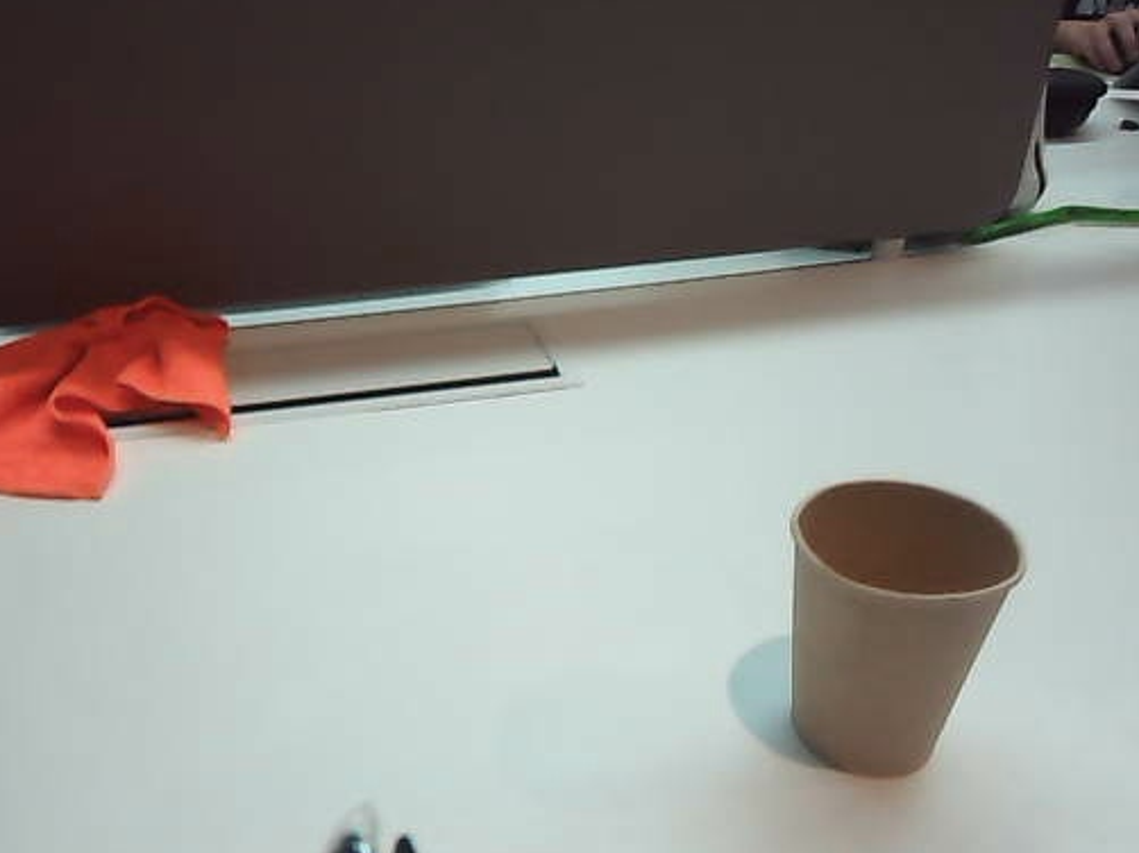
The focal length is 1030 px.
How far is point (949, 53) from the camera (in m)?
0.747
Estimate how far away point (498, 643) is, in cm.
45.3
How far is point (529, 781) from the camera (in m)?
0.386
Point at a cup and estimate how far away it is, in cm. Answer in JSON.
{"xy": [910, 566], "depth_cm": 39.4}
